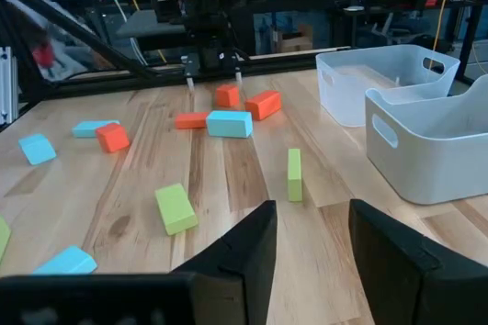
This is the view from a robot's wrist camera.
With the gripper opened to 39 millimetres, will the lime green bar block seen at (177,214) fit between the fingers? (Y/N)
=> Y
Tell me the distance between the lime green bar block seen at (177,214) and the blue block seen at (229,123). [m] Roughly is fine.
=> 0.18 metres
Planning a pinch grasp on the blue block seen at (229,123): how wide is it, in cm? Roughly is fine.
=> 4 centimetres
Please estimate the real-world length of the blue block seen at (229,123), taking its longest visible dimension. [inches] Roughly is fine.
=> 3 inches
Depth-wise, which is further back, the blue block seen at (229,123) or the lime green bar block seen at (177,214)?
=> The blue block
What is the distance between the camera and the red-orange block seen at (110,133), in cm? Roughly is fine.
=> 42 centimetres
